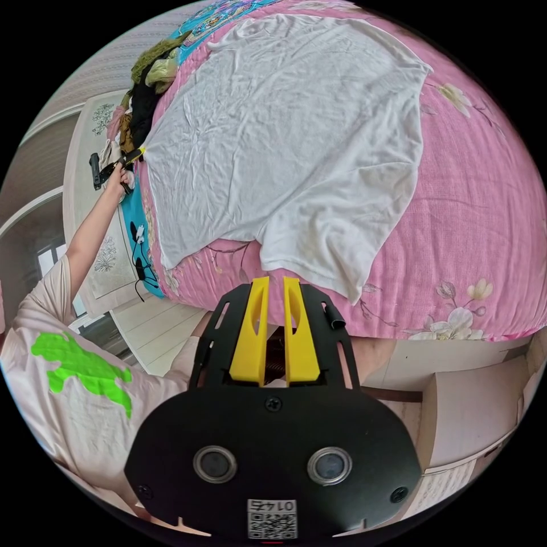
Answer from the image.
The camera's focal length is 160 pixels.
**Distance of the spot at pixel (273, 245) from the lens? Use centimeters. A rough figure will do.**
23 cm

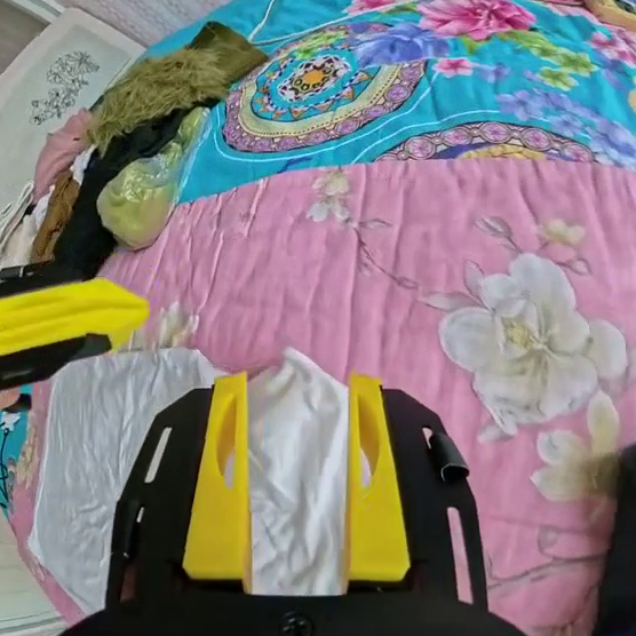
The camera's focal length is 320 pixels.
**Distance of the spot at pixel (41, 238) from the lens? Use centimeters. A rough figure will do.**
59 cm

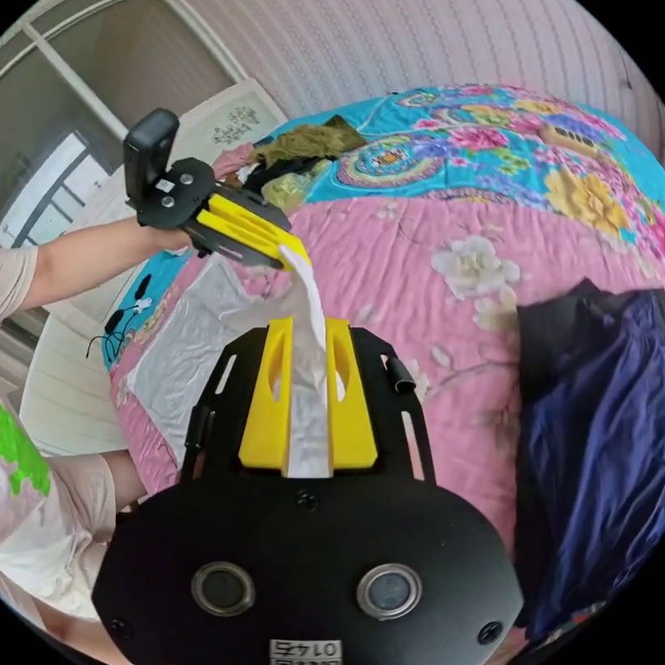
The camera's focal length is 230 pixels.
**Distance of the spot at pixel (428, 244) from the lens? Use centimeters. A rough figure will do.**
37 cm

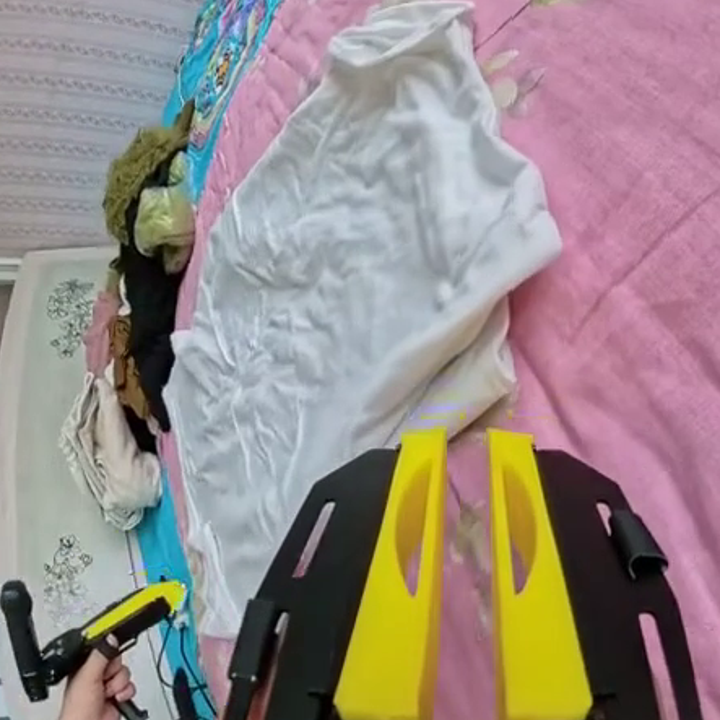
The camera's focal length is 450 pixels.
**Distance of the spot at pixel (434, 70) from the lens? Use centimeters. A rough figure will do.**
26 cm

